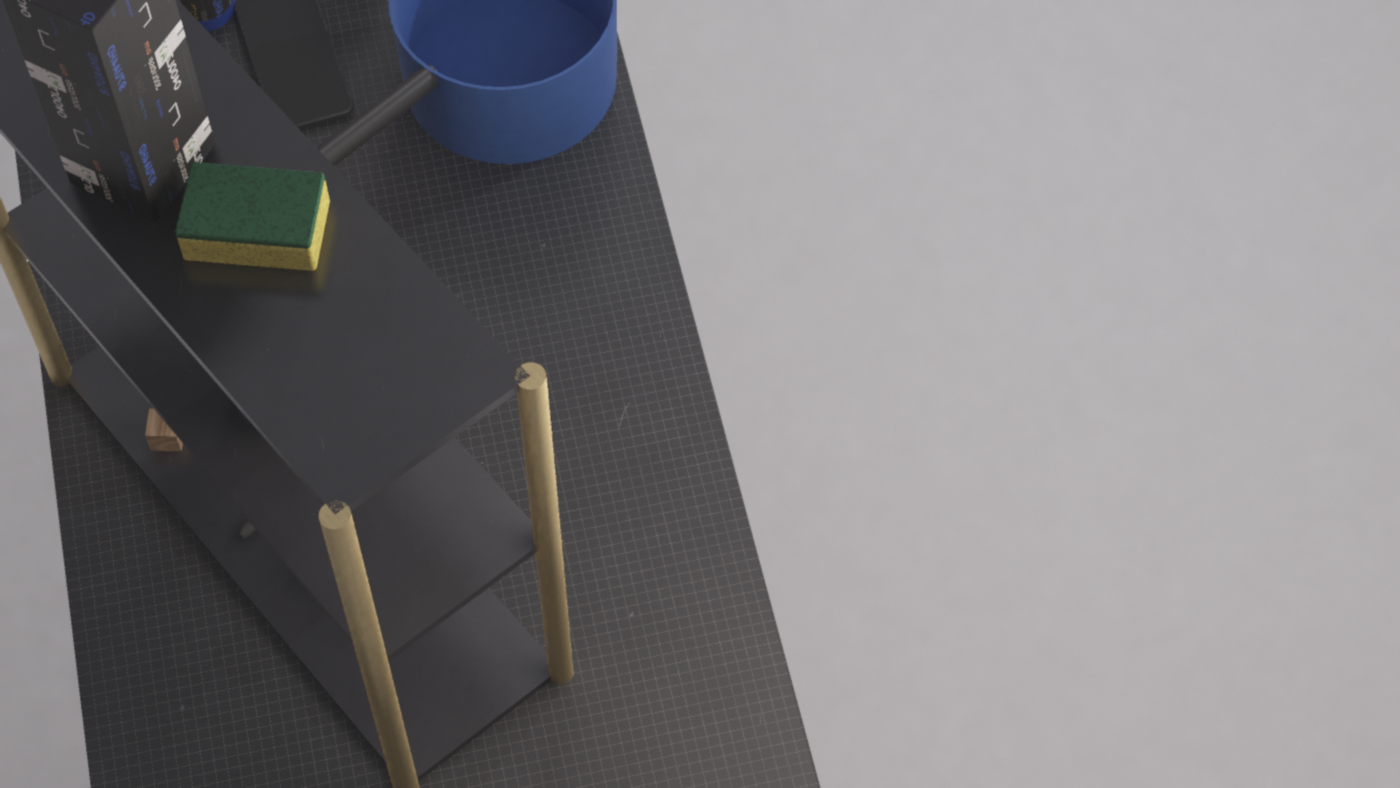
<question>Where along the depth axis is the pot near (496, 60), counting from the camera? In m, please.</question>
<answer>Its depth is about 2.33 meters.</answer>
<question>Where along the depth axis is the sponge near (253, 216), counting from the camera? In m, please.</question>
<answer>Its depth is about 1.64 meters.</answer>
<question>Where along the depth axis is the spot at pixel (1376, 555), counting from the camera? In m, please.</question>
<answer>Its depth is about 3.00 meters.</answer>
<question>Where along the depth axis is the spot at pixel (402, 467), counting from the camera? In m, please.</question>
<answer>Its depth is about 1.59 meters.</answer>
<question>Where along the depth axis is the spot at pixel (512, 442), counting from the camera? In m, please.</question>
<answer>Its depth is about 2.13 meters.</answer>
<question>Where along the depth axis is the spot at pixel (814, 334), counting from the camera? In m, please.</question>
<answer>Its depth is about 3.15 meters.</answer>
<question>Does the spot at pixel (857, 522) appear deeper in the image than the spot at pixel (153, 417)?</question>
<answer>Yep</answer>
